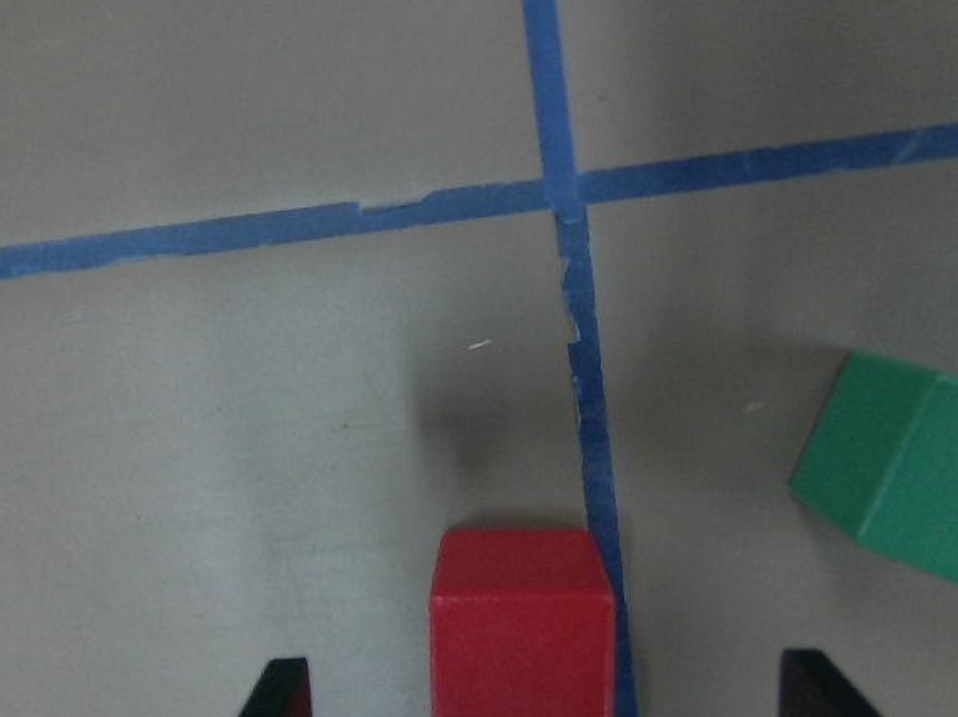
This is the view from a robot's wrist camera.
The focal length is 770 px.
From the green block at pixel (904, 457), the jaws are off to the left as seen in the photo.
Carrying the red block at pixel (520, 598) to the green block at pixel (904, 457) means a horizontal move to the right in the frame.
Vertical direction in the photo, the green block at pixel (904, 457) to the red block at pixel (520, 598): down.
